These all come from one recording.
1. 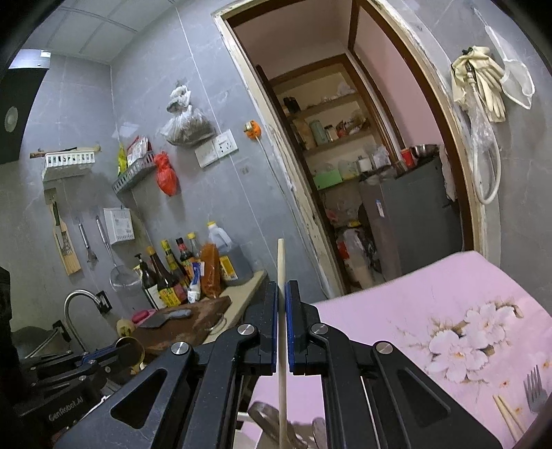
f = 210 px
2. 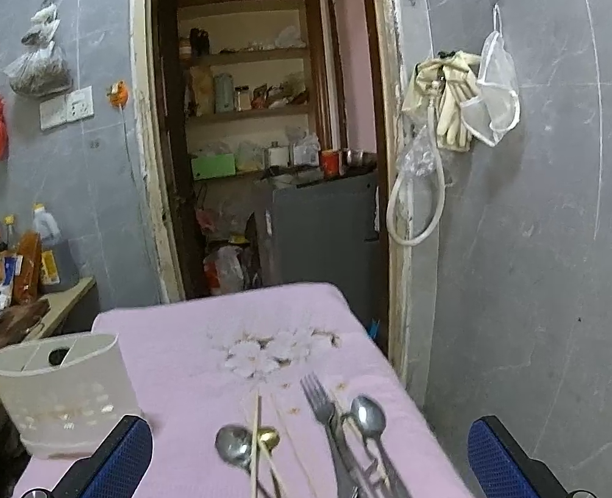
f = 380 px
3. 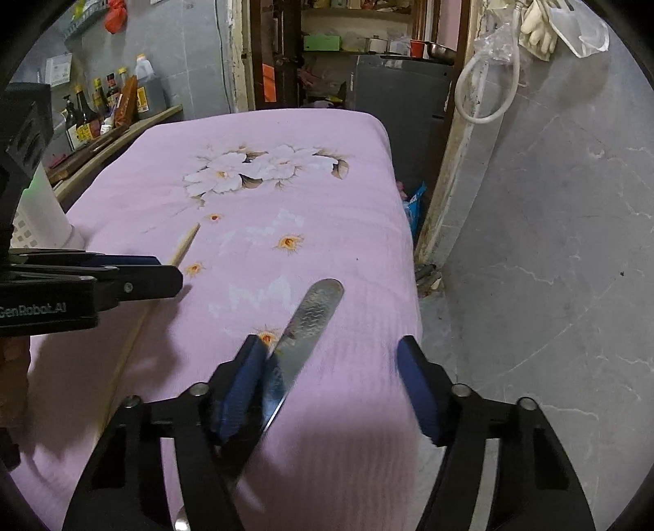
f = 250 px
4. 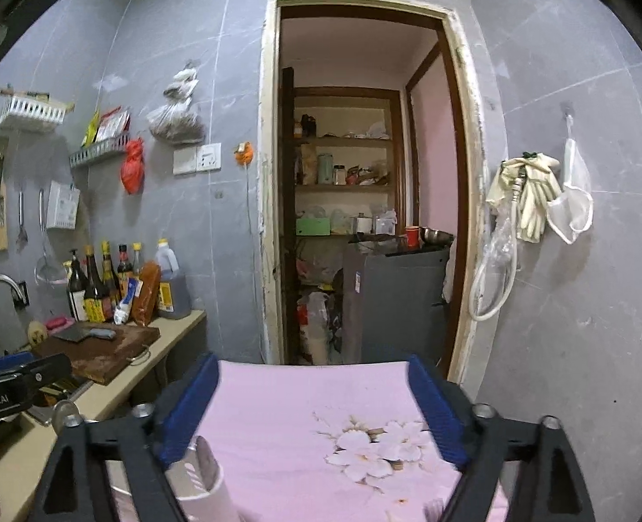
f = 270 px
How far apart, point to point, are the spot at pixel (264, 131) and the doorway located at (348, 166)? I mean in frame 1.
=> Close to 137.1 centimetres.
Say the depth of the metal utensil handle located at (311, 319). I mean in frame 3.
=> About 12.8 centimetres.
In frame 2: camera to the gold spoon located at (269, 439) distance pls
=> Approximately 35.3 centimetres.
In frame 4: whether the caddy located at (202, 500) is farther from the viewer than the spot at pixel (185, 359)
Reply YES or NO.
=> NO
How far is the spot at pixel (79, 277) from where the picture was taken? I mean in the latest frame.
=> Close to 63.2 centimetres.
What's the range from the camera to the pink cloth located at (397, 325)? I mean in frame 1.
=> Roughly 28.7 centimetres from the viewpoint.
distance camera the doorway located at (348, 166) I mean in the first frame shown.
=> The camera is 183.6 centimetres from the doorway located at (348, 166).
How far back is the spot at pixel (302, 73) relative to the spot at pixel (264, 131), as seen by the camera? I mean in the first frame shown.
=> Something like 91.7 centimetres.
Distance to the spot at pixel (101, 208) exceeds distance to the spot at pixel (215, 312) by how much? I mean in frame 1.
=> Estimated 16.0 centimetres.
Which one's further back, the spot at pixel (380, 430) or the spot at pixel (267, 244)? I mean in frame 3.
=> I'd go with the spot at pixel (267, 244).
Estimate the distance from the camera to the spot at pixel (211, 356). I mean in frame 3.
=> 11.2 centimetres.
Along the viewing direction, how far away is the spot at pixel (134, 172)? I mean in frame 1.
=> Maybe 72.4 centimetres.
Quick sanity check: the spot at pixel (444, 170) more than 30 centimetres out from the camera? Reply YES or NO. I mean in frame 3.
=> YES
